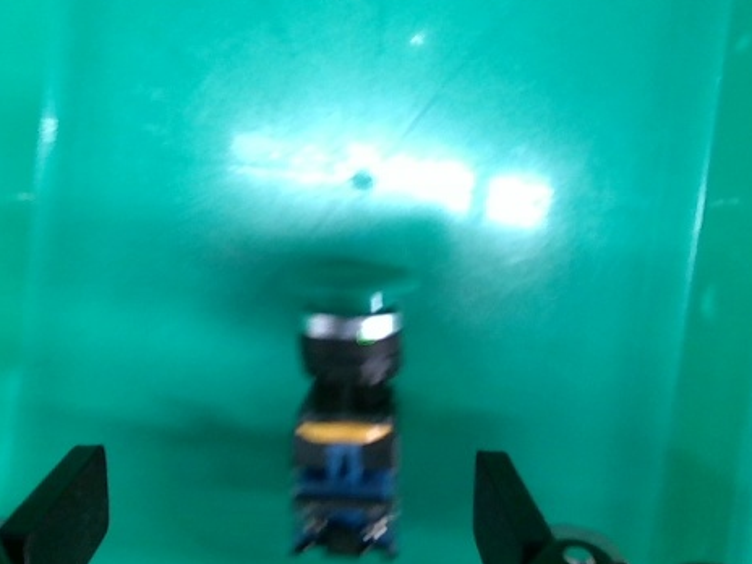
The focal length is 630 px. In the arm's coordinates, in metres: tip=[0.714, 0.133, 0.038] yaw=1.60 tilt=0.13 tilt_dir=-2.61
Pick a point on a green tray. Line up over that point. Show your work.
Green tray: at (525, 76)
Where the gripper would land: (298, 459)
Gap right in the picture ~ 0.069 m
Gap up in the picture ~ 0.109 m
Picture right, in the arm's axes = (cos(yaw), sin(yaw)) = (cos(1.60), sin(1.60)) = (-0.029, 1.000)
Picture up, in the arm's axes = (-sin(yaw), cos(yaw)) = (-1.000, -0.029)
Move = gap right * picture right + gap up * picture up = 0.069 * (-0.029, 1.000) + 0.109 * (-1.000, -0.029) = (-0.111, 0.066) m
Target = tip + move = (0.714, 0.133) + (-0.111, 0.066) = (0.603, 0.199) m
Distance to move = sqrt((-0.111)**2 + 0.066**2) = 0.129 m
Already lined up (within 0.02 m)? 0.129 >= 0.02, so no
